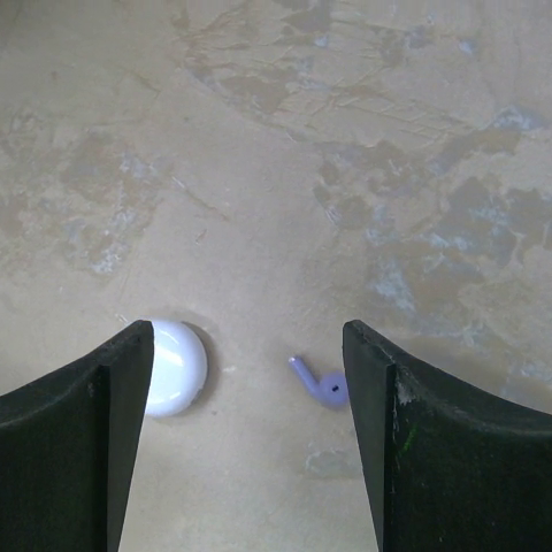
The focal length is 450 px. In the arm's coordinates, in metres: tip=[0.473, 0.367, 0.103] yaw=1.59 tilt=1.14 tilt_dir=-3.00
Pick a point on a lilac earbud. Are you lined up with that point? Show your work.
Lilac earbud: at (329, 391)
Spot straight below the gripper: (292, 350)
Error right in the picture ≈ 0.019 m
Error up in the picture ≈ -0.020 m
Picture right, in the arm's axes = (cos(yaw), sin(yaw)) = (cos(1.59), sin(1.59)) = (-0.019, 1.000)
Picture up, in the arm's axes = (-sin(yaw), cos(yaw)) = (-1.000, -0.019)
Move = error right · picture right + error up · picture up = 0.019 · (-0.019, 1.000) + (-0.020) · (-1.000, -0.019) = (0.020, 0.019) m
New position = tip + move = (0.473, 0.367) + (0.020, 0.019) = (0.493, 0.386) m
Length of the move = √(0.020² + 0.019²) = 0.028 m
Lined up (within 0.02 m)? 0.028 ≥ 0.02, so no
